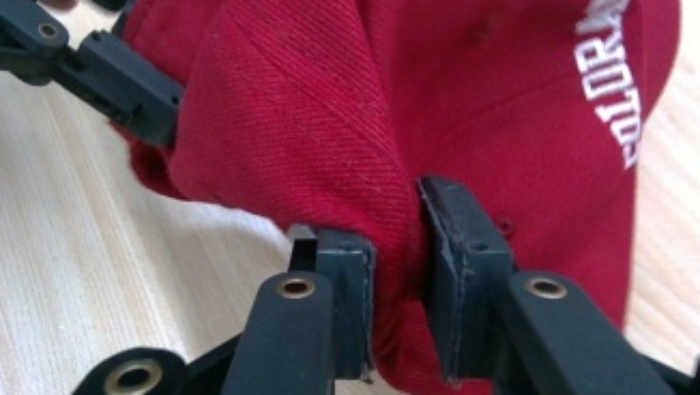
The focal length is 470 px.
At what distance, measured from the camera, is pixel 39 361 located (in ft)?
0.58

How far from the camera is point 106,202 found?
0.703 ft

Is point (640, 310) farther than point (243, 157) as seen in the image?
Yes

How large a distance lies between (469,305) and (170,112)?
95mm

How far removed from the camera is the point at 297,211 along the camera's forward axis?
0.09 metres

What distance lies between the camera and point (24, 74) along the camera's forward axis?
5.09 inches

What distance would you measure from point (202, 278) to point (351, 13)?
149 millimetres

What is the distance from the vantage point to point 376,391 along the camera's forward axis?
0.18 metres

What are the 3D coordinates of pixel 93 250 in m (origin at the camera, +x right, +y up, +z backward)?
(-0.111, -0.023, -0.202)

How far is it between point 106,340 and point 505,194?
0.522 ft

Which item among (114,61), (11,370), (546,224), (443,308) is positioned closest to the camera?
(443,308)

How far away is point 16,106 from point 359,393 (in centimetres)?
22.1

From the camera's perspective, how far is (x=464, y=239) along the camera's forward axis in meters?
0.08

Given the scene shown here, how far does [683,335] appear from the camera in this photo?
0.21 m

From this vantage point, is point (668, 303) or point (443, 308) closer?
point (443, 308)

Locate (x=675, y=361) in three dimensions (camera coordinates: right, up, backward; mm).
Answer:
(141, -71, -201)

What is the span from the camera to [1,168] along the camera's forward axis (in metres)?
0.22

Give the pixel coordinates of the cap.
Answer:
(413, 65)
